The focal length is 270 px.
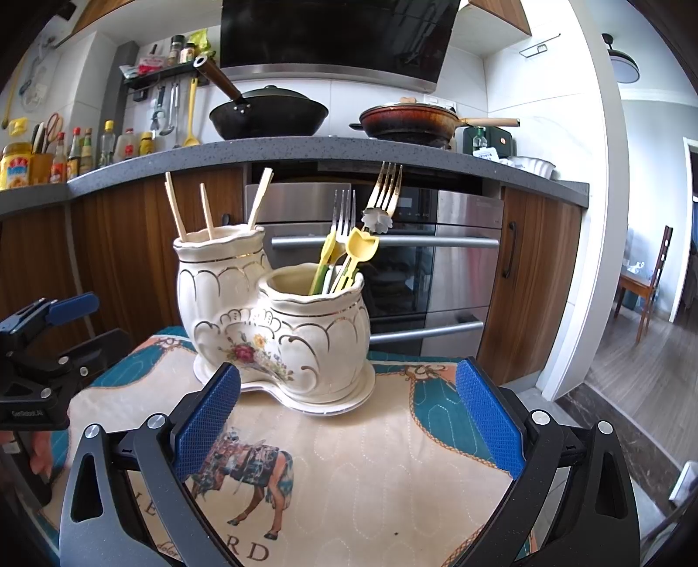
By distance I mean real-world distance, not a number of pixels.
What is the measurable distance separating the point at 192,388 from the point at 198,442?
0.215 meters

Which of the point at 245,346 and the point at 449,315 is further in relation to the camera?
the point at 449,315

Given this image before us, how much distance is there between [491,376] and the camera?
0.783 metres

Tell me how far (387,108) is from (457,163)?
316 mm

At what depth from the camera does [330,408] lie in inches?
7.95

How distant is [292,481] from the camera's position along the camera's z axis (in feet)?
0.500

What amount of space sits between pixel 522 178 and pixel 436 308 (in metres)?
0.407

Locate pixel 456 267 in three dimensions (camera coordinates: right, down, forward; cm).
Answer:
(25.6, -4.9, 60.3)

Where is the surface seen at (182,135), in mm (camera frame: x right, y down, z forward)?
(-659, -602, 785)

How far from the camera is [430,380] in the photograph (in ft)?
0.854

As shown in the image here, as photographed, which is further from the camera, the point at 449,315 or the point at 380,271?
the point at 449,315

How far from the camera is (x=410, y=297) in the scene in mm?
605

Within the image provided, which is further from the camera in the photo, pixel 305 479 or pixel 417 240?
pixel 417 240

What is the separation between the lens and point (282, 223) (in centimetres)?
49.1

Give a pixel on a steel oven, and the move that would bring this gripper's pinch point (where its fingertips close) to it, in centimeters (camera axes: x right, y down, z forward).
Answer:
(436, 262), offset (19.8, -9.5, 45.7)

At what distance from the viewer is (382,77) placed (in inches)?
33.38

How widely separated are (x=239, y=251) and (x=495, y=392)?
0.615 ft

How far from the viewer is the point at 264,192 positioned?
0.728 ft
